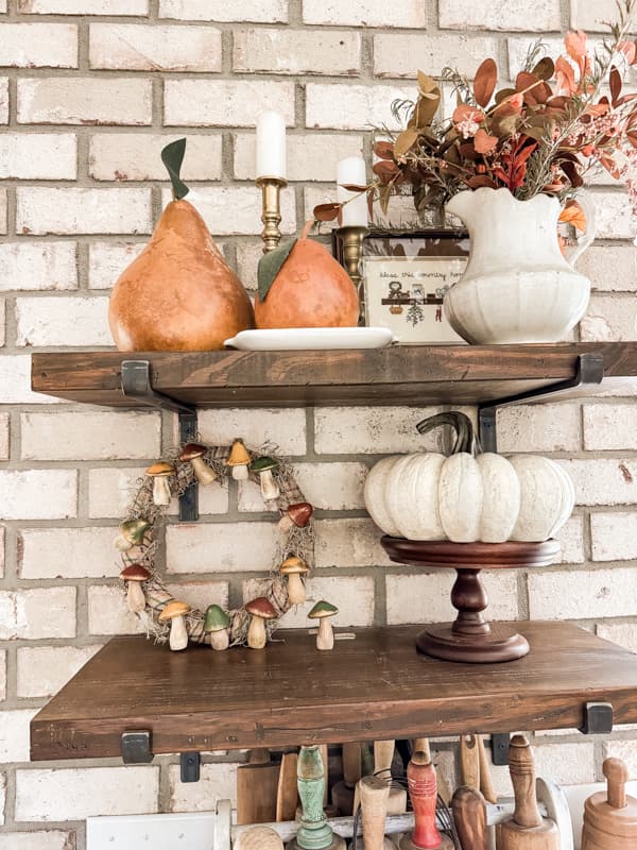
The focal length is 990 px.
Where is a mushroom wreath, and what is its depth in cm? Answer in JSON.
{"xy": [214, 616], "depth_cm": 133.8}
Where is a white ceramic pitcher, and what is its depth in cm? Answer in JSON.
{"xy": [516, 270], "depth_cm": 118.8}
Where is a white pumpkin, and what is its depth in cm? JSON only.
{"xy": [467, 492], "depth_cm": 122.4}
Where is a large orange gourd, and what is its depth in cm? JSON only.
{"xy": [178, 285], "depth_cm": 120.0}
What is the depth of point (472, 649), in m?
1.285
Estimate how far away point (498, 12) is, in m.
1.520
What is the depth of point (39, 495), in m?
1.441
